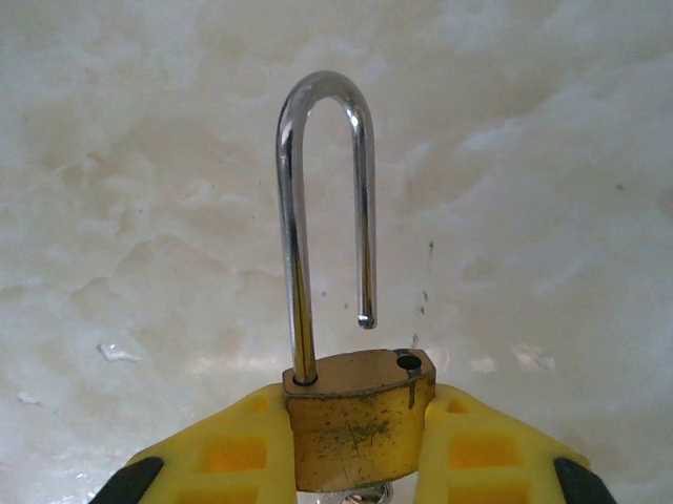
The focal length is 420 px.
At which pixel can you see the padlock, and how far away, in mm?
(357, 425), 75 mm

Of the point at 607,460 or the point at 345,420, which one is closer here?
the point at 345,420

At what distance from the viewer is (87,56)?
12.8cm

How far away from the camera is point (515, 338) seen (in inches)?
5.01

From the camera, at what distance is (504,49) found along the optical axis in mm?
107

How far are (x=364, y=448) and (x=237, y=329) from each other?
0.287 ft

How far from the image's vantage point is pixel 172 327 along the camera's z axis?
14.9 centimetres

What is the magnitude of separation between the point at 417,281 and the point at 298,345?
2.22 inches

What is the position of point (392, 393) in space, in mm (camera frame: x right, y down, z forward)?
(11, 26, 79)

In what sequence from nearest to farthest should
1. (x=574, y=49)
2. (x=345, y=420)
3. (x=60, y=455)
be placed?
(x=345, y=420) < (x=574, y=49) < (x=60, y=455)

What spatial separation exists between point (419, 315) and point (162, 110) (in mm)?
103

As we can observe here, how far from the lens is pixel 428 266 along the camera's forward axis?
12.6 centimetres

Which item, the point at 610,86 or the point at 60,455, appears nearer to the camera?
the point at 610,86

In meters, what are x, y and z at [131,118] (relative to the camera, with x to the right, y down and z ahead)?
(-0.065, -0.044, 0.131)

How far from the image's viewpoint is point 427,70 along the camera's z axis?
11.2 cm

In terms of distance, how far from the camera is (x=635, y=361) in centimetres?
12.2

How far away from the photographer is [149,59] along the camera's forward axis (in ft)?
0.409

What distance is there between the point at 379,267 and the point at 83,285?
0.109m
